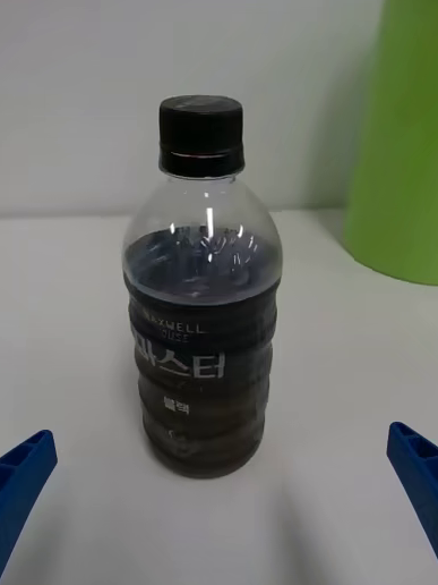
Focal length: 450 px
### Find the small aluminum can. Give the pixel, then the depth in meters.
I don't see any small aluminum can in this image.

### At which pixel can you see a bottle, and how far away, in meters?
(x=202, y=295), 0.168 m

